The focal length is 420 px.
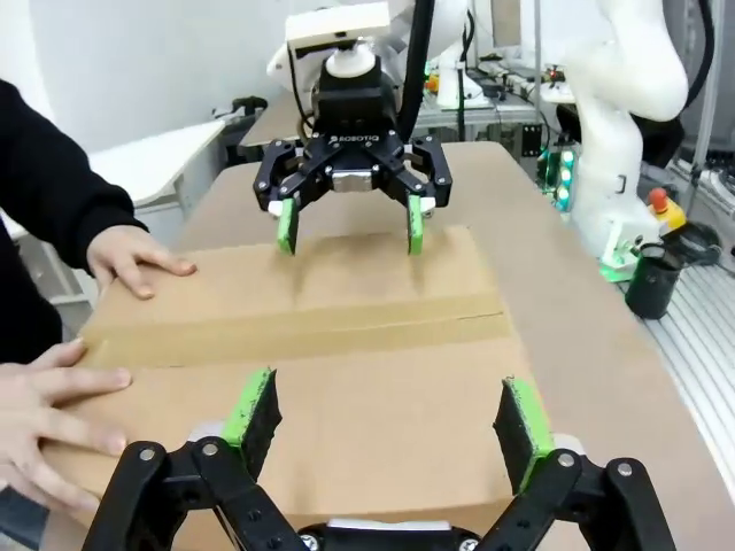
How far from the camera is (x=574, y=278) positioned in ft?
1.436

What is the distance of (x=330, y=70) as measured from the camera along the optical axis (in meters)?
0.302

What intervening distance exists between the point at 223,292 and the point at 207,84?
2930 mm

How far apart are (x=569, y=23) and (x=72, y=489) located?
6.070 ft

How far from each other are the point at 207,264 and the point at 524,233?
0.392 m

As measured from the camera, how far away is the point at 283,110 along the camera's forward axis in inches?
71.62

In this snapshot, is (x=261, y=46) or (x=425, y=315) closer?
(x=425, y=315)

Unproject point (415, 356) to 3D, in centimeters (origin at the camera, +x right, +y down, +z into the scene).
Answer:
(2.8, 4.5, 24.4)

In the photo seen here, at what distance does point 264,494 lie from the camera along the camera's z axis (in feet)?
0.276

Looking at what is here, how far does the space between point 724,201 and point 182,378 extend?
3.356 ft

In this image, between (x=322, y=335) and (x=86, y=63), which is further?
(x=86, y=63)

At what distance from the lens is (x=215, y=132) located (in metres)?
1.164

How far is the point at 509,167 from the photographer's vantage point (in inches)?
27.24

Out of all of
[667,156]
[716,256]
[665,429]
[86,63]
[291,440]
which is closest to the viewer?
[291,440]

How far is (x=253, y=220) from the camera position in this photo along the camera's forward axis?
651 mm

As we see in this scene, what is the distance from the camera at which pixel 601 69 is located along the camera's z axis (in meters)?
0.487

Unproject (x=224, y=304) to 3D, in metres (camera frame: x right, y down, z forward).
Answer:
(-0.110, 0.018, 0.308)
